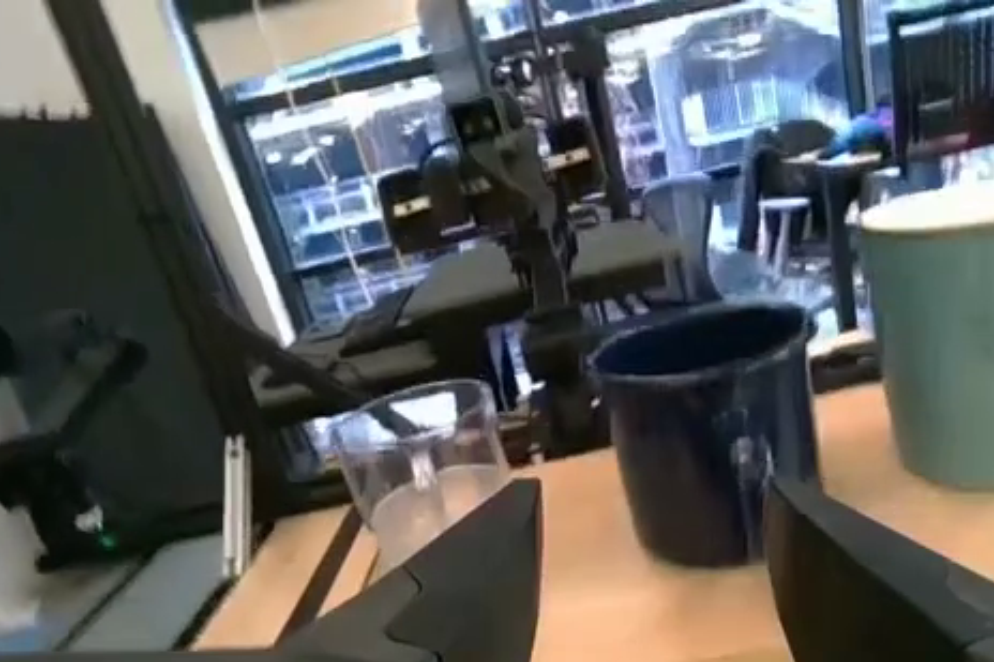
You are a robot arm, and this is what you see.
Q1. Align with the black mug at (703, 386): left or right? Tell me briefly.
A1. Right.

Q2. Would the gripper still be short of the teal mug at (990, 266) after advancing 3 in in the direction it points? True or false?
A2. true

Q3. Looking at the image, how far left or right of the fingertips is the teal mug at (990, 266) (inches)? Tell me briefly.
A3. From here, 5.4 in to the right.

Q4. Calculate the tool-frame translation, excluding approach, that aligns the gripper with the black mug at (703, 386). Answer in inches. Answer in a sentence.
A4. Move the gripper 1.2 in to the right and 1.3 in down.

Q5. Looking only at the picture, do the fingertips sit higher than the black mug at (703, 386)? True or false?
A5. False.

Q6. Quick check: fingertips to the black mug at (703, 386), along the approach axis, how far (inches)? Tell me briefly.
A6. 5.7 in more.

